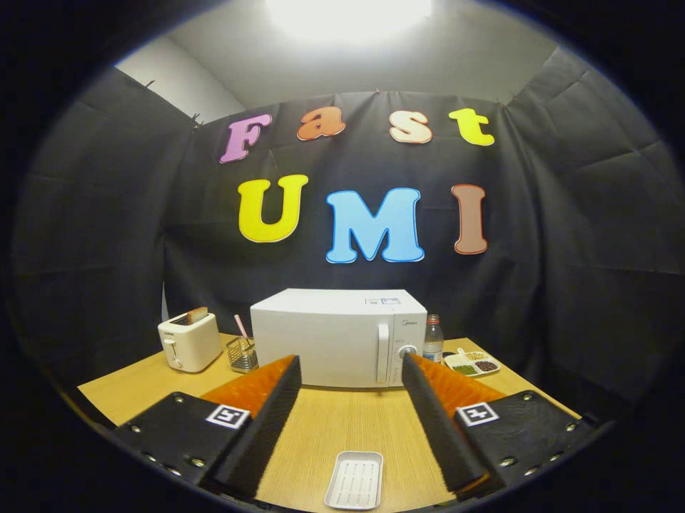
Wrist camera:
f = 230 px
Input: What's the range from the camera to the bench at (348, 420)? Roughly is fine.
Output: 35 cm.
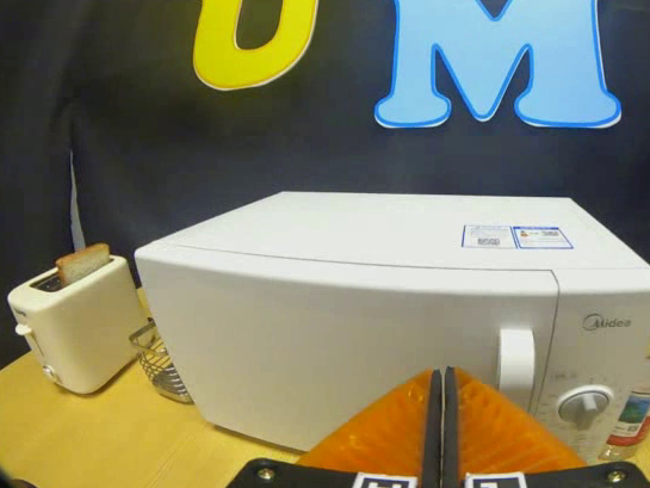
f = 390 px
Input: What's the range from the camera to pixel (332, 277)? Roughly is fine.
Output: 23 cm.
